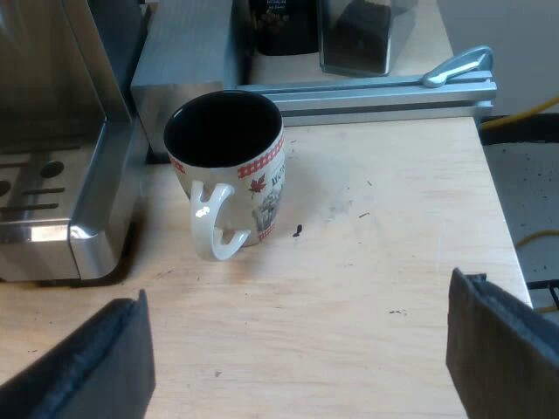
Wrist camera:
Actual length of the mug seen at (232, 166), please. No need to be exact.
12 cm.
Quick check: the mug seen at (232, 166) wider than 19 cm? Yes or no?
No.
